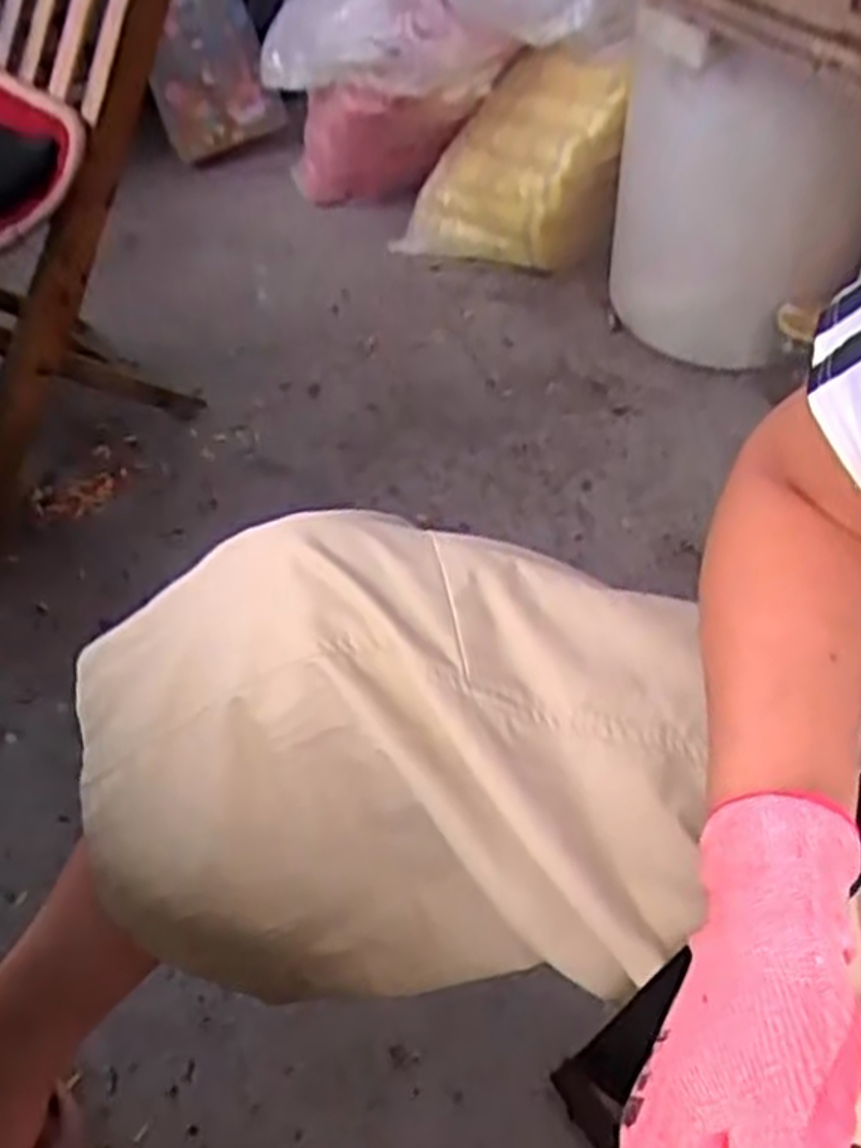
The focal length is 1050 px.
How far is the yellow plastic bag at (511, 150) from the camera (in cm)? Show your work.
Edges: (389, 249), (626, 61)
True size ≈ 41.5 cm
Apparent size = √((626 - 389)² + (249 - 61)²) = 303 px
Distance = focal length × true size / apparent size = 1050 × 41.5 / 303 = 143.8 cm
